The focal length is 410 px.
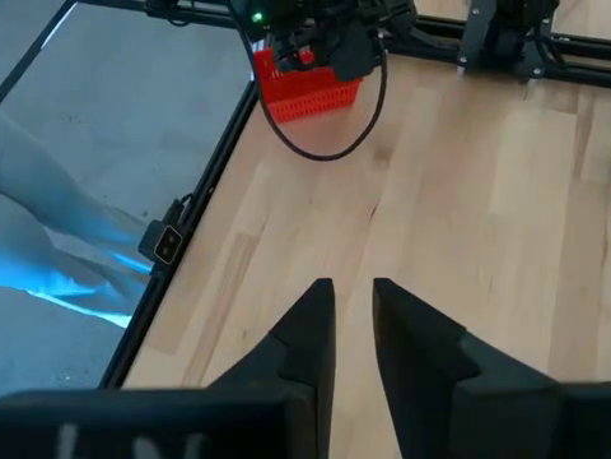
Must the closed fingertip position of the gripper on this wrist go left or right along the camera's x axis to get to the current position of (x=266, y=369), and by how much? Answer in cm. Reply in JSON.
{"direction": "left", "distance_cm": 1.9}

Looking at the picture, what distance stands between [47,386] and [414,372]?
1752 millimetres

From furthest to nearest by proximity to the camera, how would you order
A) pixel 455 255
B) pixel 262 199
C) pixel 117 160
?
pixel 117 160 → pixel 262 199 → pixel 455 255

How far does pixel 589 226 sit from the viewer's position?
518 millimetres

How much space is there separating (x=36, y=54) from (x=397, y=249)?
2.481 metres

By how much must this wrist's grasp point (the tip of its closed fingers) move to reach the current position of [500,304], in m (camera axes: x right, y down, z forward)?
(0.224, 0.072, 0.385)

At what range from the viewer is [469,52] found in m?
0.632

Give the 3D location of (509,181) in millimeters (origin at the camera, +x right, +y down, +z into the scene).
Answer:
(282, -66, 561)

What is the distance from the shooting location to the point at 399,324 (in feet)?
0.261

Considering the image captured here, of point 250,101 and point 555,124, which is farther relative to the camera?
point 250,101

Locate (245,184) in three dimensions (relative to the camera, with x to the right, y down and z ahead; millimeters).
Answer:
(-90, -68, 623)

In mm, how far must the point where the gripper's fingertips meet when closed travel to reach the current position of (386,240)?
452

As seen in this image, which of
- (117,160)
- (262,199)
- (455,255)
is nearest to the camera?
(455,255)

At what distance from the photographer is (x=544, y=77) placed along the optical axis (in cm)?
62.3

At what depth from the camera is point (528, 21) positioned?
559mm

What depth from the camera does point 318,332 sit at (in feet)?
0.244

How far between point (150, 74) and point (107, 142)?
41.4cm

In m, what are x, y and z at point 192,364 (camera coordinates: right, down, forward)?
(-0.140, 0.167, 0.518)

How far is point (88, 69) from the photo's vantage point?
2129mm

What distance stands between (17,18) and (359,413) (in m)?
2.893

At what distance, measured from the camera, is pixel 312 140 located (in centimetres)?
63.7

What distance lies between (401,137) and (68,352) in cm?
146.0

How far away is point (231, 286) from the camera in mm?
555

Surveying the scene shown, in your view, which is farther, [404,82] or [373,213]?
[404,82]

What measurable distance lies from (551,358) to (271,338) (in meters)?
0.499

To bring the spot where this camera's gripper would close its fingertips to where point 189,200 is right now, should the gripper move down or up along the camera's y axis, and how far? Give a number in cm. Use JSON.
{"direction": "up", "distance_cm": 6.0}

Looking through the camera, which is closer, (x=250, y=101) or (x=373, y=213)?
(x=373, y=213)
